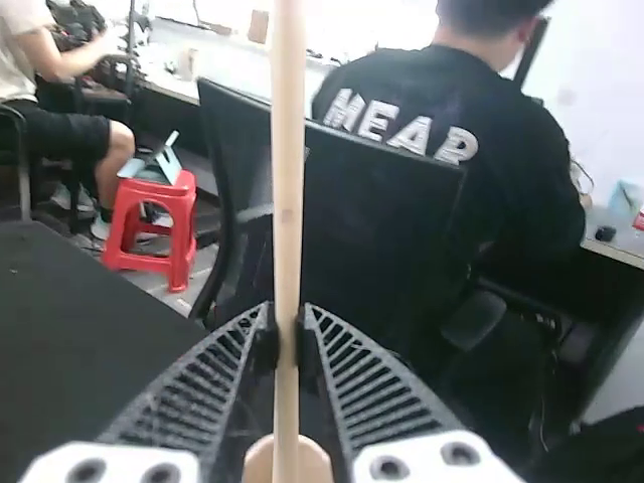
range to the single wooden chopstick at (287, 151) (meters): 0.114
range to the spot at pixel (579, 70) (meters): 1.669
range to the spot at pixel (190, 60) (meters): 2.250
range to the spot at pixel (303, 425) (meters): 0.368
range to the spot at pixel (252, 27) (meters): 2.138
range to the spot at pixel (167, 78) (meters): 2.101
